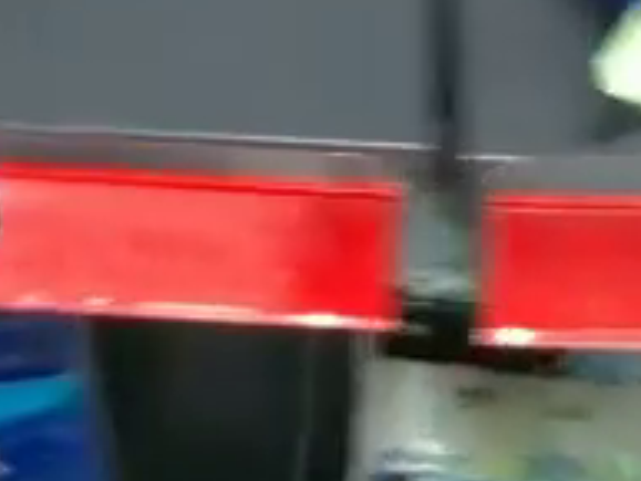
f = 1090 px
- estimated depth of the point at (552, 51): 293 mm.
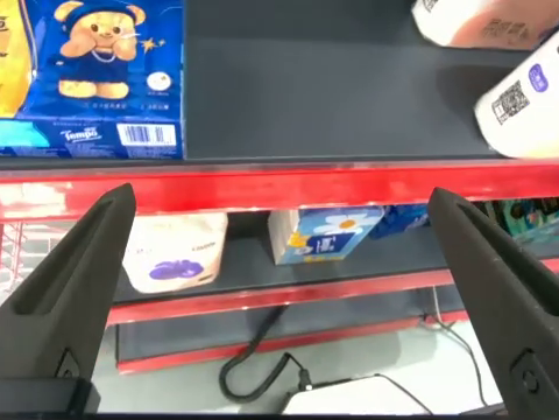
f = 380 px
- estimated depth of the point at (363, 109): 360 mm.
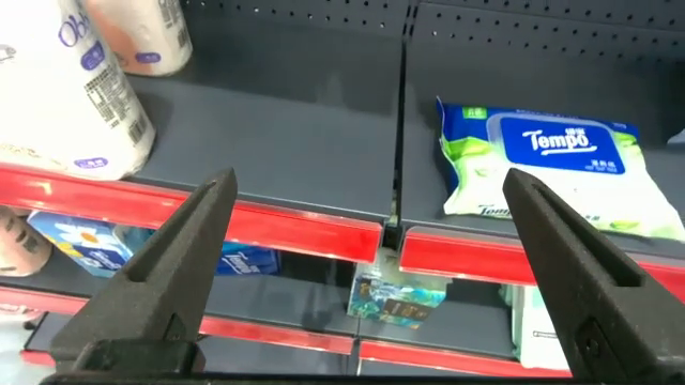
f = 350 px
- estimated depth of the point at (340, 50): 456 mm.
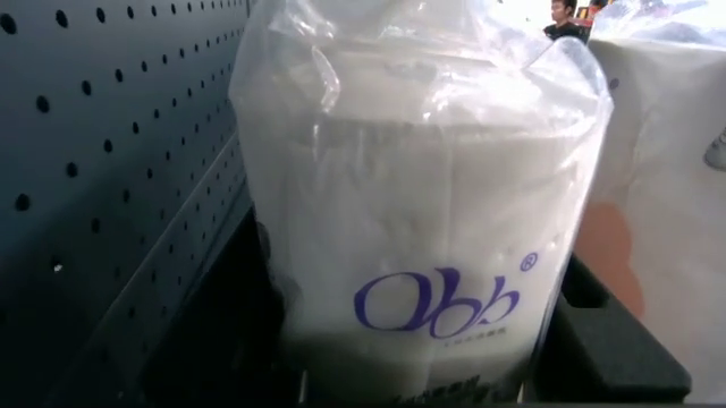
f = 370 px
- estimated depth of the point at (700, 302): 200 mm.
